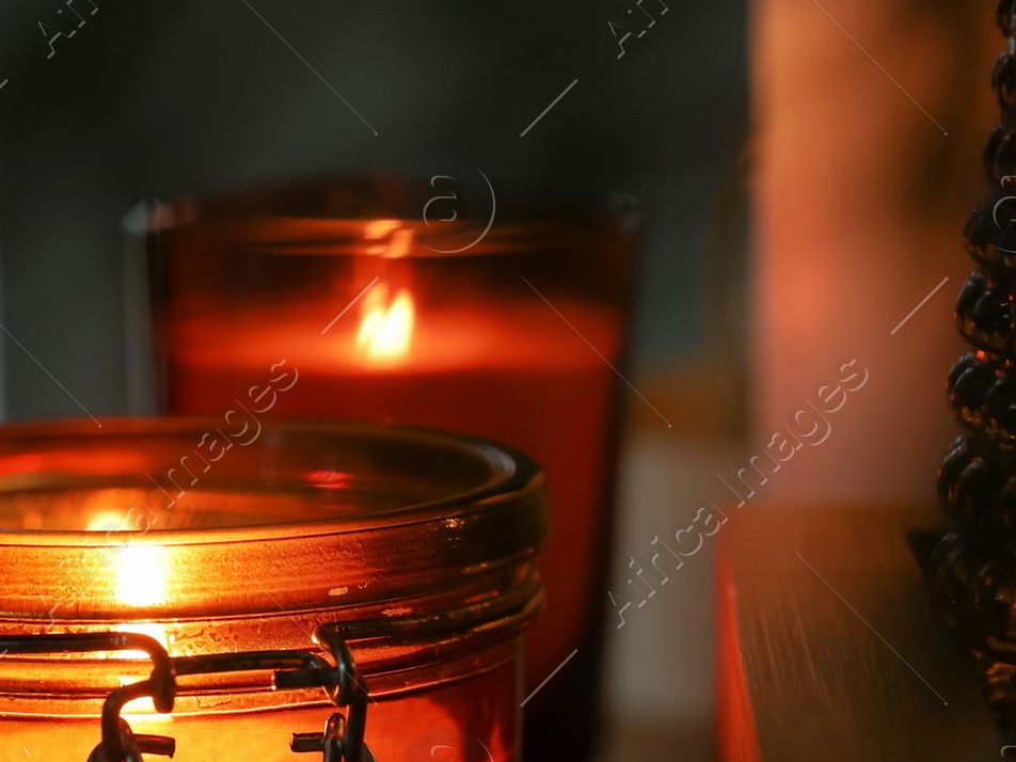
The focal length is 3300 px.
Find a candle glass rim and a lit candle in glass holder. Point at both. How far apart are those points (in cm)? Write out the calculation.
Candle glass rim: pixel (197, 562), depth ~ 34.2 cm
Lit candle in glass holder: pixel (426, 361), depth ~ 49.7 cm
Difference in the image plane ~ 4.5 cm
Depth difference = 49.7 - 34.2 = 15.5 cm
Straight-line distance = sqrt(difference in the image plane**2 + depth difference**2) = sqrt(4.5**2 + 15.5**2) = 16.1 cm
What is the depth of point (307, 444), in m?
0.419
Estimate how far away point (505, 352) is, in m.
0.499
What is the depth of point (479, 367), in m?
0.498
